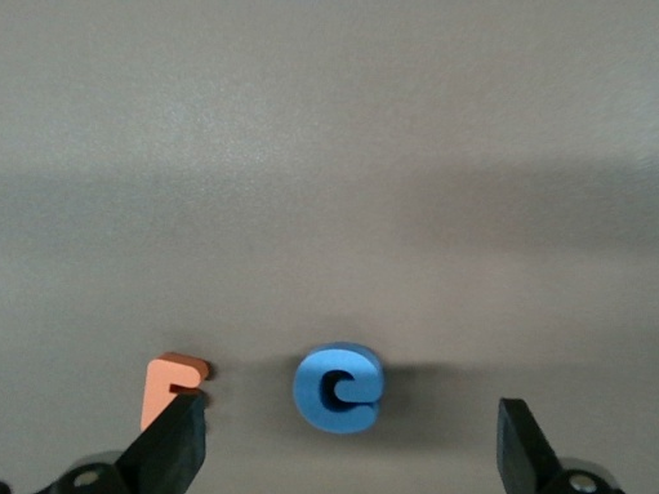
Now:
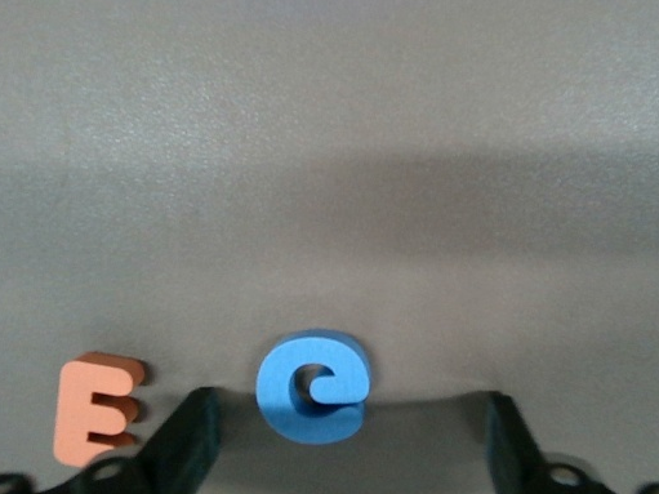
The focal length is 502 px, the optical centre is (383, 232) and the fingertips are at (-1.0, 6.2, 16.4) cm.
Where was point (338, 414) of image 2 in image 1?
[357, 410]
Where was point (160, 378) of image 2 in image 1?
[220, 375]
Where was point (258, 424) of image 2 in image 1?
[295, 413]
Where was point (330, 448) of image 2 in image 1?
[352, 434]
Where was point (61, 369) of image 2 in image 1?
[147, 365]
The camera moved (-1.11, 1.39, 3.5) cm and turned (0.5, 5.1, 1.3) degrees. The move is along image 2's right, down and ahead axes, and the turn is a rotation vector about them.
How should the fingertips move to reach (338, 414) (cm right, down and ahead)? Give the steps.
Same point in image 1: (357, 410)
Lens distortion: small
Corrected for the turn = (357, 410) rotated by (-0.5, -5.1, -1.3) degrees = (316, 418)
Shift in x = 316 - 338 = -22 px
Pixels from centre = 316 - 383 = -67 px
Depth = (focal length · move right - pixels from centre · move ahead) / shift = (502 · (-1.11) - (-67) · 3.5) / (-22) = (-557.22 - (-234.5)) / (-22) = -322.72 / (-22) = 14.7 cm
Right of the camera = (x - centre x) · depth / focal length = (338 - 383) · 14.7 / 502 = -1.3 cm
Down from the camera = (y - centre y) · depth / focal length = (414 - 232) · 14.7 / 502 = 5.3 cm
Offset = (right, down, depth) - fingertips = (-1.3, 5.3, 14.7) - (-1.0, 6.2, 16.4) = (-0.3, -0.9, -1.7) cm
Between the fingers? maybe
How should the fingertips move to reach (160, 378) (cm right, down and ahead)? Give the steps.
Same point in image 1: (220, 375)
Lens distortion: small
Corrected for the turn = (220, 375) rotated by (-0.5, -5.1, -1.3) degrees = (172, 389)
Shift in x = 172 - 160 = 12 px
Pixels from centre = 172 - 383 = -211 px
Depth = (focal length · move right - pixels from centre · move ahead) / shift = (502 · (-1.11) - (-211) · 3.5) / 12 = (-557.22 - (-738.5)) / 12 = 181.28 / 12 = 15.1 cm
Right of the camera = (x - centre x) · depth / focal length = (160 - 383) · 15.1 / 502 = -6.7 cm
Down from the camera = (y - centre y) · depth / focal length = (378 - 232) · 15.1 / 502 = 4.4 cm
Offset = (right, down, depth) - fingertips = (-6.7, 4.4, 15.1) - (-1.0, 6.2, 16.4) = (-5.7, -1.8, -1.3) cm
Between the fingers? no
